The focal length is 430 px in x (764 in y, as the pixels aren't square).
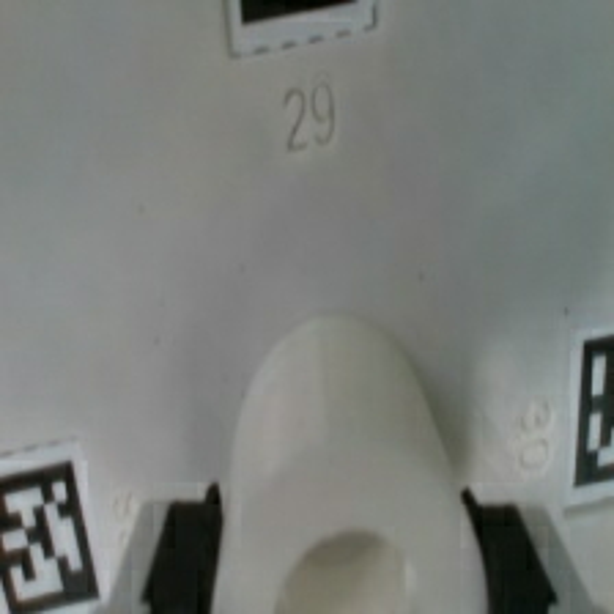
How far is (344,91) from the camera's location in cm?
8.1

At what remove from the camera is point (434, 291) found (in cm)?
9.1

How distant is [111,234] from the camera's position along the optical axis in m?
0.084

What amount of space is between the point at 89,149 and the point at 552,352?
98 mm

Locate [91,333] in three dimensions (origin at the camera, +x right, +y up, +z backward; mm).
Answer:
(-45, -4, -88)

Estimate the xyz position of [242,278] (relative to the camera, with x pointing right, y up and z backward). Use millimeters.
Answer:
(-14, 3, -88)

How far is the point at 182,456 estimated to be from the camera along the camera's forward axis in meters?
0.095

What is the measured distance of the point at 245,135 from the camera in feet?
0.269

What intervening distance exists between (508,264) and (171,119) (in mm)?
69

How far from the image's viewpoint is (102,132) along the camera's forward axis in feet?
0.264

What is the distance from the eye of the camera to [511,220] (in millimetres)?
89

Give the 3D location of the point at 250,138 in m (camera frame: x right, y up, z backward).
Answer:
(-0.012, 0.017, -0.082)

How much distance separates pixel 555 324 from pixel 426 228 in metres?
0.032

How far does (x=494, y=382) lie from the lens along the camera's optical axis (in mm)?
96

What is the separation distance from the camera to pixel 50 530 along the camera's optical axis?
0.097 metres

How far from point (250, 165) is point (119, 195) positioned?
0.025 metres

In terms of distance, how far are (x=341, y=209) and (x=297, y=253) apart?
0.010 m
